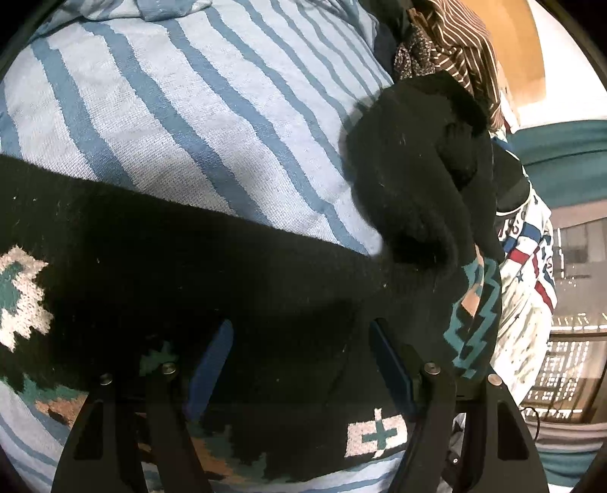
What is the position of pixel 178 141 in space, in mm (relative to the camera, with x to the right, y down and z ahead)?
(-65, -61, 100)

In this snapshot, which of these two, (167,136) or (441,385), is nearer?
(441,385)

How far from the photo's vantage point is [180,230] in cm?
10.3

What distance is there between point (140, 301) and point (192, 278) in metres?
0.030

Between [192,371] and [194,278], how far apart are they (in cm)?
4.8

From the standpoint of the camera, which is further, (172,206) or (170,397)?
(172,206)

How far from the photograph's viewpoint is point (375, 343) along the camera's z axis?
0.111m

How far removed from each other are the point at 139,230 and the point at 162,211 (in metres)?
0.015

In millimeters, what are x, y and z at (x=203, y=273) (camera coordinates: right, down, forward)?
(-49, 8, 110)

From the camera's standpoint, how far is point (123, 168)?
84 mm

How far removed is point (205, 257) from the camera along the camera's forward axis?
0.358 ft

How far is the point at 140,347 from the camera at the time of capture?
0.088 metres

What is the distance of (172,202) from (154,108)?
0.057 meters

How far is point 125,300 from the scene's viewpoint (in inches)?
3.42

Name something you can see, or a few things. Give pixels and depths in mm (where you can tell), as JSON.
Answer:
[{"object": "brown striped garment", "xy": [466, 42]}, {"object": "black sweater", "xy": [212, 266], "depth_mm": 112}, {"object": "blue striped cloth", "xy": [170, 114]}, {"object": "white garment", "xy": [528, 273]}, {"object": "tan desk", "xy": [528, 45]}]

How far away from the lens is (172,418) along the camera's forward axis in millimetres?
51

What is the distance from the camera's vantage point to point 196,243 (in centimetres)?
10.7
